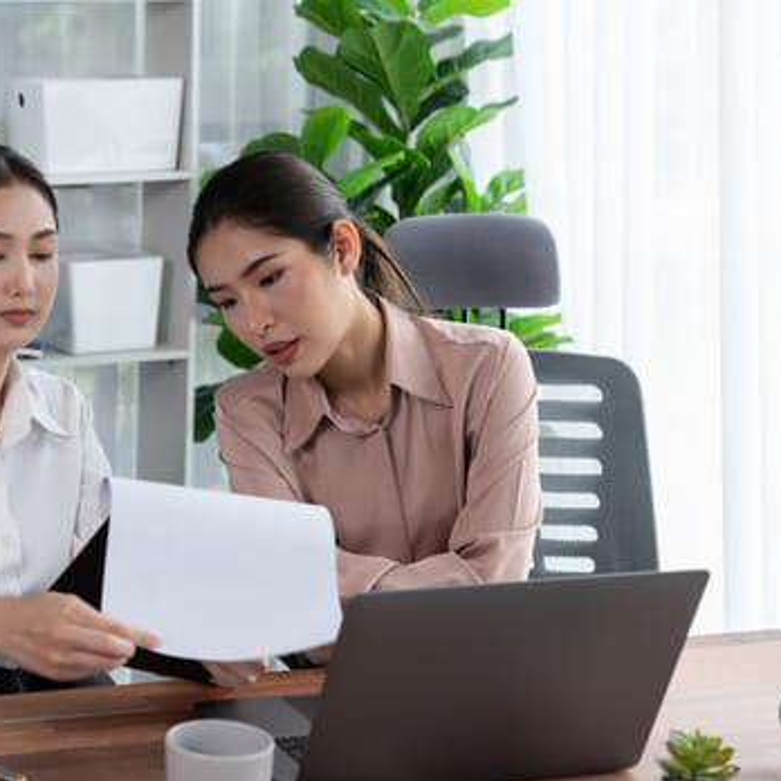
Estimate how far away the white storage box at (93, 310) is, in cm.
377.3
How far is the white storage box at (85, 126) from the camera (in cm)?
371.1
